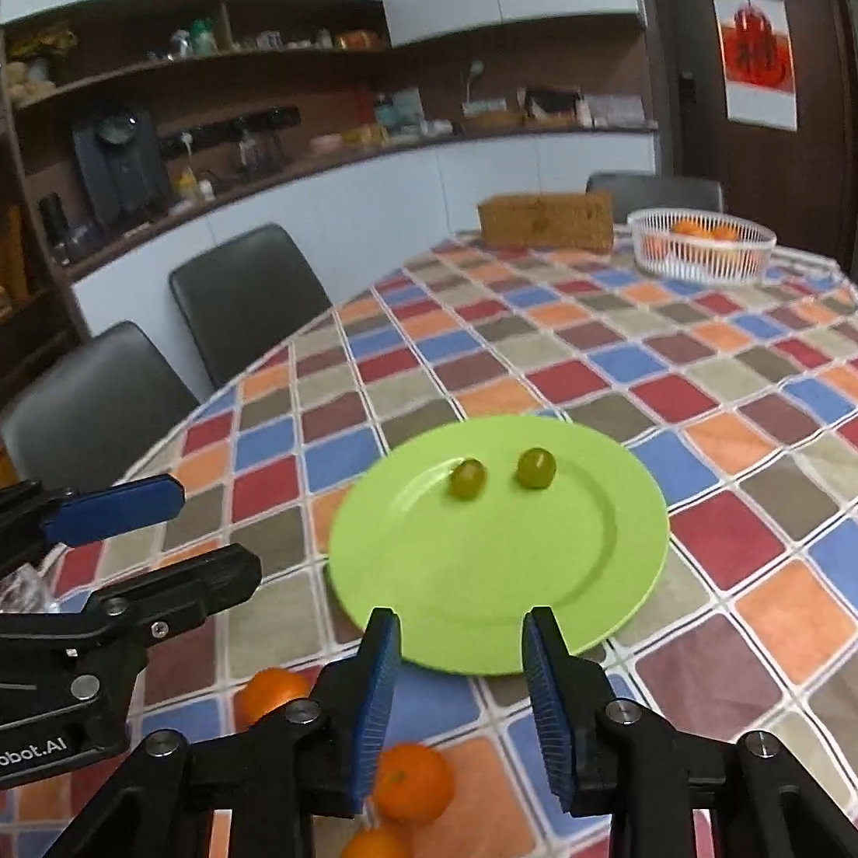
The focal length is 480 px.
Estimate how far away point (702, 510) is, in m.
0.30
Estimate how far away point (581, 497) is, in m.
0.32
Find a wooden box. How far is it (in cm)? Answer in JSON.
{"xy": [568, 217], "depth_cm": 75.0}
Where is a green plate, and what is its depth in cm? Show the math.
Pixel: (580, 547)
Edges: (329, 545), (667, 545)
Size in pixels = 667 - 329 = 338 px
Physical size ≈ 21.1 cm
Distance from the camera = focal length · physical size / size in pixels = 480 · 21.1 / 338 = 30.0 cm
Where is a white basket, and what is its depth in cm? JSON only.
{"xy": [676, 256], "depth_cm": 63.1}
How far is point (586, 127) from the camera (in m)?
1.35
